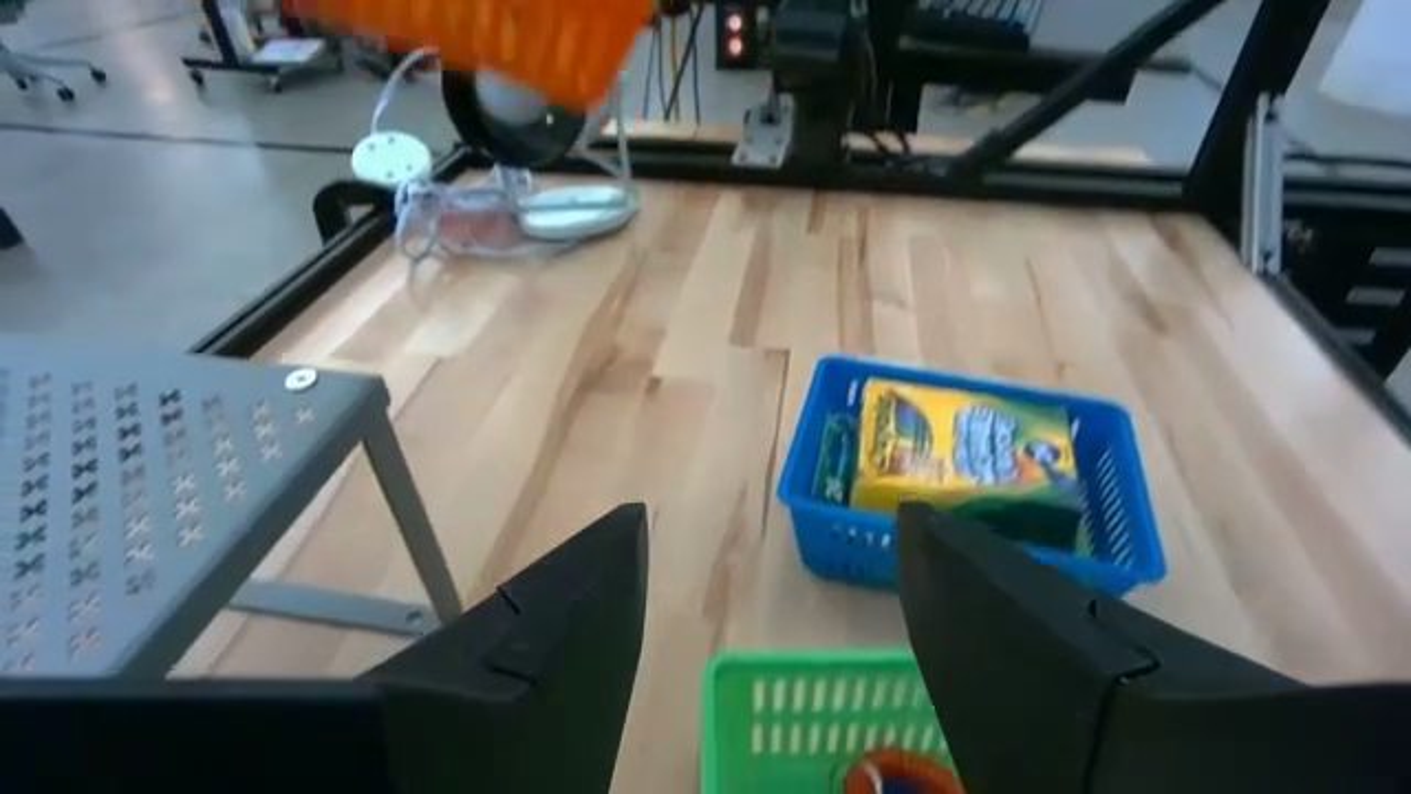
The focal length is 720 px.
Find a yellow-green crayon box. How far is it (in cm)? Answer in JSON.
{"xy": [957, 448], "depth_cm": 33.3}
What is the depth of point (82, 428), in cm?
21.2
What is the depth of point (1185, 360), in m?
0.477
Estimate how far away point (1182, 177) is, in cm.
67.7
